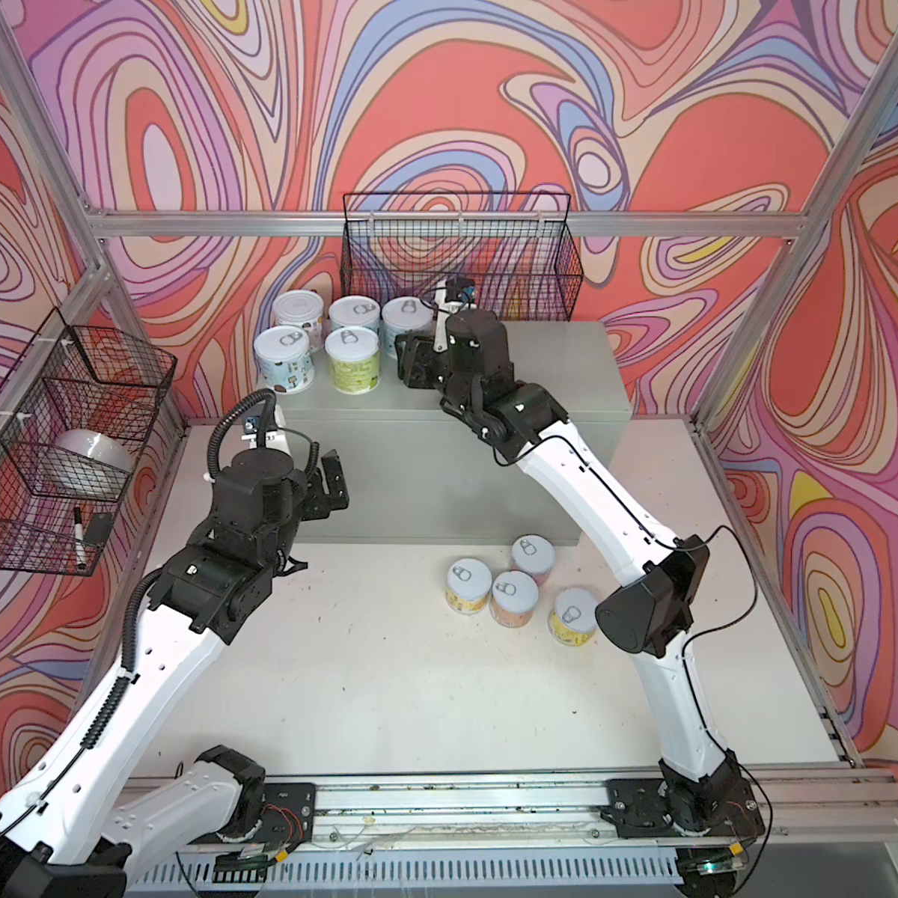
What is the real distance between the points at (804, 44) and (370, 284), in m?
0.725
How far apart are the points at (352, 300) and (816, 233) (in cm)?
78.9
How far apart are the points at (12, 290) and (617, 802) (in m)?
1.097
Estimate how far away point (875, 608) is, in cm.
79.8
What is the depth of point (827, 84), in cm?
79.5
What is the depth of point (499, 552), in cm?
102.1
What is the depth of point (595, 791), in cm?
77.9
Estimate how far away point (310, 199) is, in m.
0.916
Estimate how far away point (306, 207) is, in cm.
92.7
